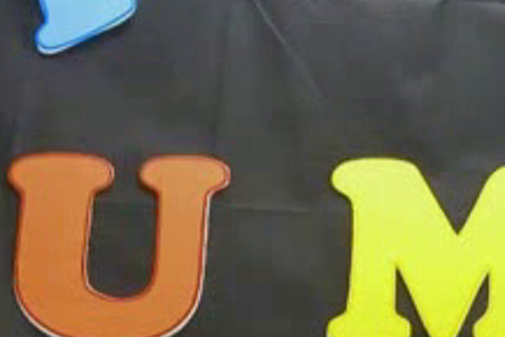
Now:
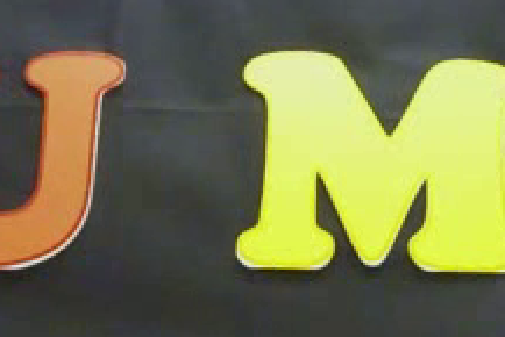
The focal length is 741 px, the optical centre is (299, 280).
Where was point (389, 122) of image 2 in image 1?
[457, 221]
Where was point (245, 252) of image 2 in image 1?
[334, 335]
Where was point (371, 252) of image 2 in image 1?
[441, 335]
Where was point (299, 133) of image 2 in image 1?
[380, 232]
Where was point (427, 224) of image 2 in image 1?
[489, 310]
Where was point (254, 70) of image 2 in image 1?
[341, 175]
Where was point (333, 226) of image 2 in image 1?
[410, 312]
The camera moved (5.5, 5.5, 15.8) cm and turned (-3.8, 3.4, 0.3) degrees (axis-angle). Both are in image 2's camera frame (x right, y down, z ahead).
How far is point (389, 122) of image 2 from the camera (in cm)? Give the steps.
Match in image 1: (457, 221)
Lens distortion: too large to triangulate
Depth ≈ 91.1 cm
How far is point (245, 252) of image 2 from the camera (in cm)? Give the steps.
Match in image 1: (334, 335)
Lens distortion: too large to triangulate
Depth ≈ 88.1 cm
